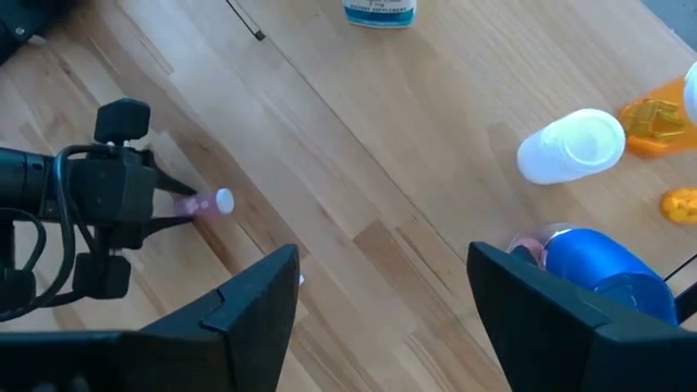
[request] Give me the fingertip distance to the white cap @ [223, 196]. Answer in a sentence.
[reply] That's about 34.2 cm.
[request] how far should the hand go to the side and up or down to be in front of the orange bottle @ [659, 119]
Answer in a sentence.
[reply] Go 16.1 cm to the right and 2.7 cm up.
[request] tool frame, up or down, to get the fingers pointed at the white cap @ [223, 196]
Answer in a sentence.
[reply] In gripper coordinates, pointing straight at the white cap @ [223, 196] requires the gripper to move down.
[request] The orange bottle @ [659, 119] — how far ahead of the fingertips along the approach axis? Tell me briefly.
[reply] About 10.5 cm along the axis.
